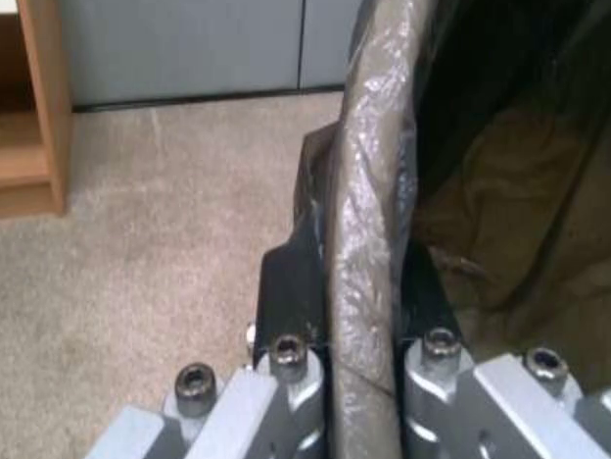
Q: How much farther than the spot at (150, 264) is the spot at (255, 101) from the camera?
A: 410 millimeters
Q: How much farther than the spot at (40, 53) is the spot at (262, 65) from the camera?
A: 422 millimeters
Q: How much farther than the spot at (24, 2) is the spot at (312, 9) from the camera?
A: 470 millimeters
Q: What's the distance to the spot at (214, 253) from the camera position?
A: 833 millimeters
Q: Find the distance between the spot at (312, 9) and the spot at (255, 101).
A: 224 millimeters
